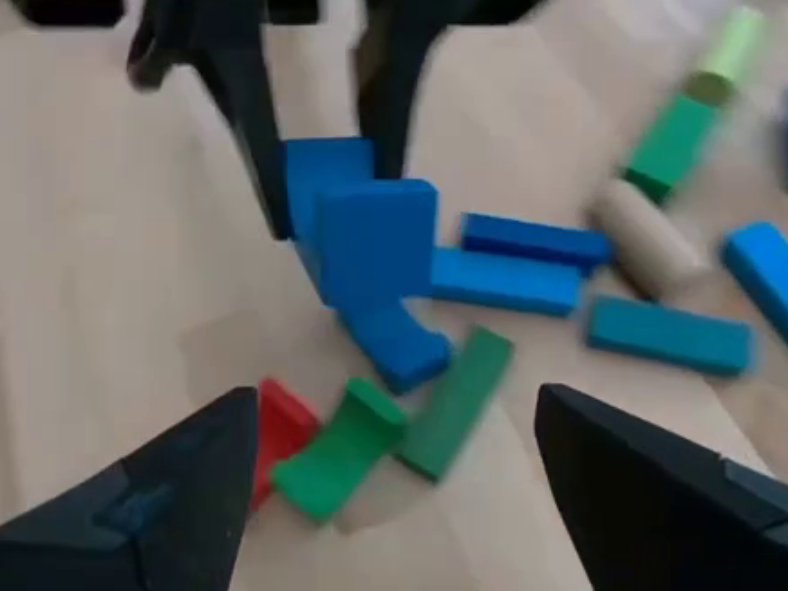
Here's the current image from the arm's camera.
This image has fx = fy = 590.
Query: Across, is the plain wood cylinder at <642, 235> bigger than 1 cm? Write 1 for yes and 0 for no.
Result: 1
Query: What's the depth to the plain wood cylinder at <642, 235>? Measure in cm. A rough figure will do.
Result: 29 cm.
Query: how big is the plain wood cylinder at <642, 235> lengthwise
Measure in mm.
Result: 63 mm.
